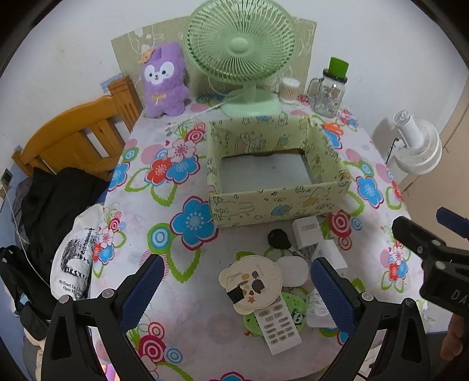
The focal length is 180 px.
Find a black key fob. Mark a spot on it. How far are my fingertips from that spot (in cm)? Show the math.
Where the fingertips would meet: pixel (236, 251), depth ≈ 13.1 cm
Black key fob: pixel (278, 237), depth ≈ 27.9 cm
Ahead = object depth - fingertip depth = 27.9 - 13.1 = 14.8 cm
Right of the fingertips ≈ 6.7 cm
Down from the fingertips ≈ 1.8 cm
Distance = sqrt(ahead^2 + right^2 + down^2) = sqrt(14.8^2 + 6.7^2 + 1.8^2) = 16.3 cm
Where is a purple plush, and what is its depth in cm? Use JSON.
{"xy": [164, 82], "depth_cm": 36.6}
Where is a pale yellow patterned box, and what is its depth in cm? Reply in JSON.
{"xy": [275, 205], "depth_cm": 23.2}
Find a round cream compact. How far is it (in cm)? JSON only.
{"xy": [253, 281], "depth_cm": 21.5}
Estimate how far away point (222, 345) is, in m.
0.20
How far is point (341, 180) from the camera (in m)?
0.23
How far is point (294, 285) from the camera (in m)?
0.23
